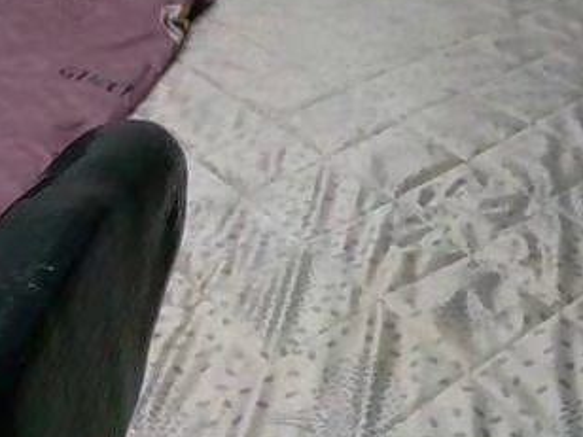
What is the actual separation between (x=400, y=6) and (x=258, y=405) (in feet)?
2.094

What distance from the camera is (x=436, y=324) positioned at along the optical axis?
0.576m

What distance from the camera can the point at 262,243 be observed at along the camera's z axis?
2.187 feet

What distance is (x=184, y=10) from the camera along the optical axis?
99.2 cm

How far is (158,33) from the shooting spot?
0.949 m

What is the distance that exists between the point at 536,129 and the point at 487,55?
6.44 inches

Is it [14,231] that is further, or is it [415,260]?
[415,260]

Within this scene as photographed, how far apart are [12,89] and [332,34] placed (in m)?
0.376

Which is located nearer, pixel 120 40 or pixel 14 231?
pixel 14 231

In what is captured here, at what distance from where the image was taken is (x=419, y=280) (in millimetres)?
612

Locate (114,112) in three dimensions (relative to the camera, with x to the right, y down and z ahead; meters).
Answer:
(-0.188, -0.114, 0.837)

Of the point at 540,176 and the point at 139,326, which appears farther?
the point at 540,176

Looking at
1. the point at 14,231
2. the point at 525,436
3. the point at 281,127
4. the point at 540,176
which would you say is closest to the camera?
the point at 14,231

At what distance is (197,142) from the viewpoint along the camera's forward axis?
797 millimetres

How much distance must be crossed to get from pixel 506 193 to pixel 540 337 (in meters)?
0.168

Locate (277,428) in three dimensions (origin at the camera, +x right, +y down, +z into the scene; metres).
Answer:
(-0.008, 0.137, 0.525)

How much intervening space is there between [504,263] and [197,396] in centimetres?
25.6

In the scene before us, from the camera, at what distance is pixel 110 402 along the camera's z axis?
0.277ft

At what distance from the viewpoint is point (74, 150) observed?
9.5 cm

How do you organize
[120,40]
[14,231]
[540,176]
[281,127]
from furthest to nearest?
[120,40]
[281,127]
[540,176]
[14,231]

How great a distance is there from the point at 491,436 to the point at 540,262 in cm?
16.9

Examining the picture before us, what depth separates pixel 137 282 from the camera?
0.291 feet

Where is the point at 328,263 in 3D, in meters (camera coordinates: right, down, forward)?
(0.031, 0.037, 0.637)
